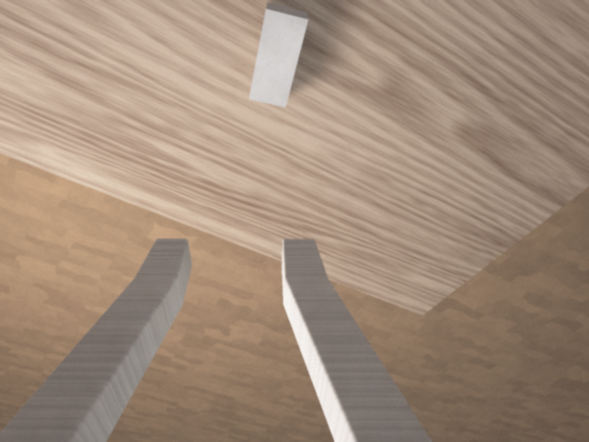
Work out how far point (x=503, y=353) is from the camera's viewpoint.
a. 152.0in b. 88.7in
b.
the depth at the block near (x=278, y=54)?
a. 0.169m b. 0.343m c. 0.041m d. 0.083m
b.
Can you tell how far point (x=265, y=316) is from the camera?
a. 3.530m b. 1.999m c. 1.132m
b.
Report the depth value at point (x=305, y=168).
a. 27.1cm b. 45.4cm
b.
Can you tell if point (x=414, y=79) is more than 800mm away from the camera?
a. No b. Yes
a.
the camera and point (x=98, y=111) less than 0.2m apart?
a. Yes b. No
b.
